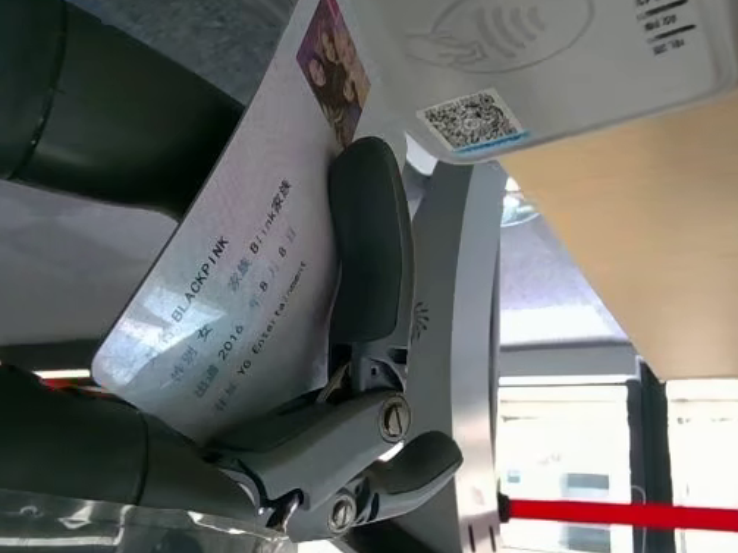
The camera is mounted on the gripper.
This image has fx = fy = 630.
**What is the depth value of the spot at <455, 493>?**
Around 112.9 cm

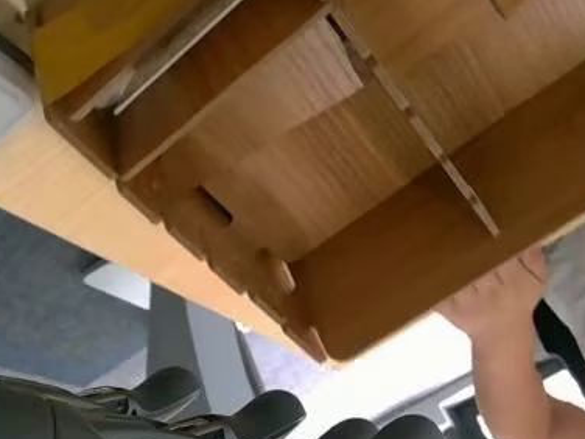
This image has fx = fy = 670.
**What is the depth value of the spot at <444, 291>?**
Around 30.1 cm

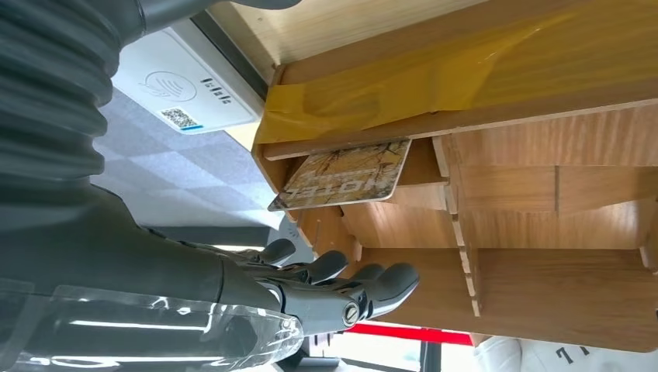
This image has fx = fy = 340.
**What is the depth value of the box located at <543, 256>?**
Around 23.3 cm

